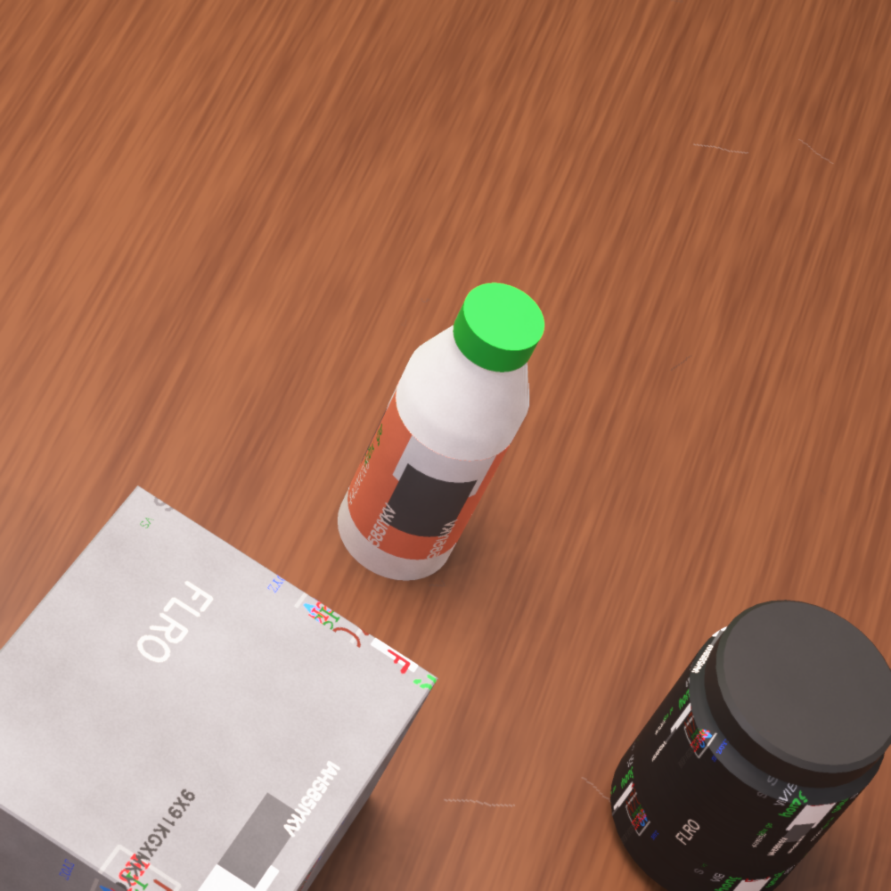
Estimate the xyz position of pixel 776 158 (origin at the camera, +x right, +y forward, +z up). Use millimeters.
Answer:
(155, 1216, 134)

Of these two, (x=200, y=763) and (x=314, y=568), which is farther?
(x=314, y=568)

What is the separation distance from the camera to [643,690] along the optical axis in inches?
39.88

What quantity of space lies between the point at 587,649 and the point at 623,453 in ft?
0.34

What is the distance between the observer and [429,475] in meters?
0.95

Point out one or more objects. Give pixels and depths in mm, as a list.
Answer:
- bottle (442, 437): 938 mm

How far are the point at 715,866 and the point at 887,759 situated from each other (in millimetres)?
125

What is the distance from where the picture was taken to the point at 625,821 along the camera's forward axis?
95.8 centimetres

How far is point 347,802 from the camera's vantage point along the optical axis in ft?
2.77

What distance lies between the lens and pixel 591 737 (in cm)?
99.3

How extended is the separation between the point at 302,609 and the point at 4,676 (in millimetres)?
107

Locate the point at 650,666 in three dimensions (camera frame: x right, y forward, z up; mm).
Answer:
(81, 1021, -87)

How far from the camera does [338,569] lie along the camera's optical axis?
1.00m

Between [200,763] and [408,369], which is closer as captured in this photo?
[200,763]

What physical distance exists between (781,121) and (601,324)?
177 mm

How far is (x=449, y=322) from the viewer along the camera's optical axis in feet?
3.59

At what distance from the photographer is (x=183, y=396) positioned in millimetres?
1030

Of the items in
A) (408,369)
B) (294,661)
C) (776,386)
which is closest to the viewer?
(294,661)
